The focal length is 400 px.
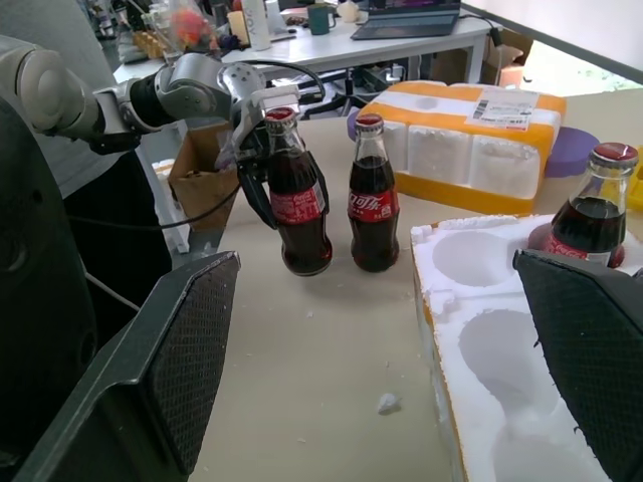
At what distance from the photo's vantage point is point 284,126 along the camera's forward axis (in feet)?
1.157

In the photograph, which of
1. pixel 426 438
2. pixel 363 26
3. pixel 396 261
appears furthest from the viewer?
pixel 363 26

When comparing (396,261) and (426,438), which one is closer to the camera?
(426,438)

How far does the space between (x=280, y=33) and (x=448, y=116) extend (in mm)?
1250

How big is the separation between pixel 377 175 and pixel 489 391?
214mm

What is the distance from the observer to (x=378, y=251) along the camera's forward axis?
0.440 m

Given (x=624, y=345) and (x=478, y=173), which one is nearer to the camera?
(x=624, y=345)

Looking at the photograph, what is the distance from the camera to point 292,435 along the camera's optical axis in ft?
1.087

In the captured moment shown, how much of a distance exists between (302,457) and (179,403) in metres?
0.293

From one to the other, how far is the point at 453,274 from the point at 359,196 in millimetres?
122

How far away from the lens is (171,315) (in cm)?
6.5

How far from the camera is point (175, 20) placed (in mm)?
1326

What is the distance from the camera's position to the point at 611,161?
0.269 meters

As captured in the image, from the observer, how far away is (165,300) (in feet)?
0.227

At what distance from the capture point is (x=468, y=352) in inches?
10.71

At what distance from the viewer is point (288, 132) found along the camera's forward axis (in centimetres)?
35.7

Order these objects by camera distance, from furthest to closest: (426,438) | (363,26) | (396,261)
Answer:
(363,26) > (396,261) > (426,438)

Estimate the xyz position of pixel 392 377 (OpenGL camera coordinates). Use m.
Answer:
(0.068, -0.125, -0.361)

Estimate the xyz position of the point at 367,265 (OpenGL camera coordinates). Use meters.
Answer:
(0.056, -0.028, -0.454)

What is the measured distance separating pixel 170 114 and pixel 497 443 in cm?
44.1

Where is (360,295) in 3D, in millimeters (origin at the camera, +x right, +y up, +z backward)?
(47, -61, -441)

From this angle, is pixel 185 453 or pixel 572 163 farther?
pixel 572 163

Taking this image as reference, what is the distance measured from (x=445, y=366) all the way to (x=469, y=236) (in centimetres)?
13.4
